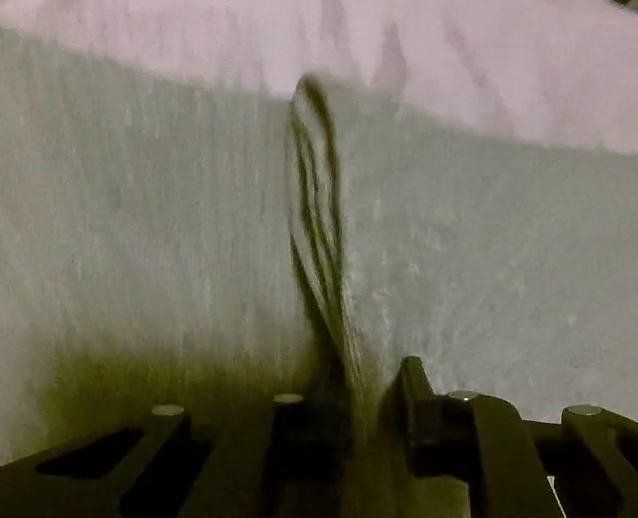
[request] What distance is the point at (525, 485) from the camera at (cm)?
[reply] 7.0 cm
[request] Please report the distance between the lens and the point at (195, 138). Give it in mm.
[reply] 188 mm
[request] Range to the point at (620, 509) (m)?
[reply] 0.061 m
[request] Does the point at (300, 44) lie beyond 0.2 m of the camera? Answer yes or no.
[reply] Yes
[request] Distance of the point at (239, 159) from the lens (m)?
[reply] 0.190 m
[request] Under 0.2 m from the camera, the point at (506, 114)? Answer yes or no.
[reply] No
